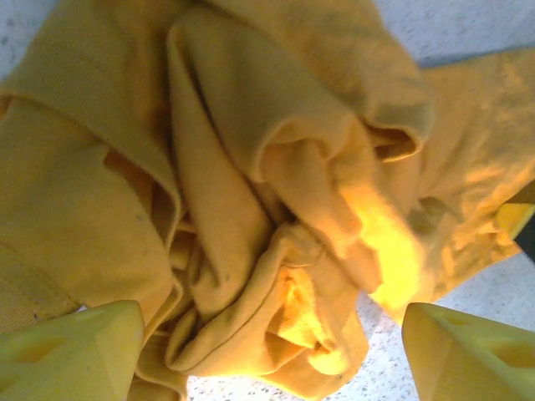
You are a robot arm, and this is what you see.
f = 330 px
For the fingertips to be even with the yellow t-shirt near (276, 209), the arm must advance 0.067 m.
